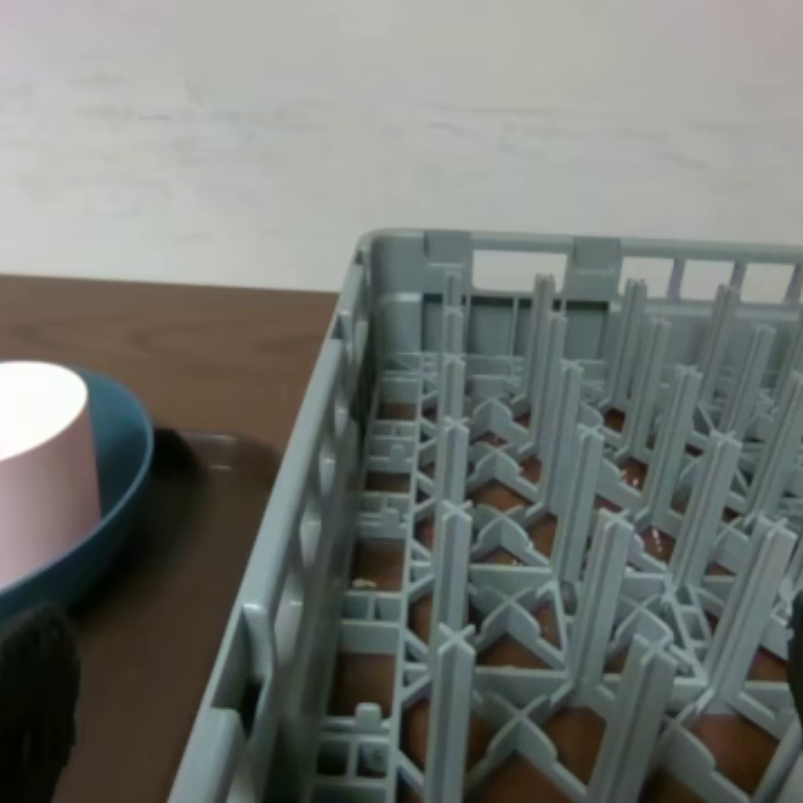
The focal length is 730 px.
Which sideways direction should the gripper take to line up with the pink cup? left
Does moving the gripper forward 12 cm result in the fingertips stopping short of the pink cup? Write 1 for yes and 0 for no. 1
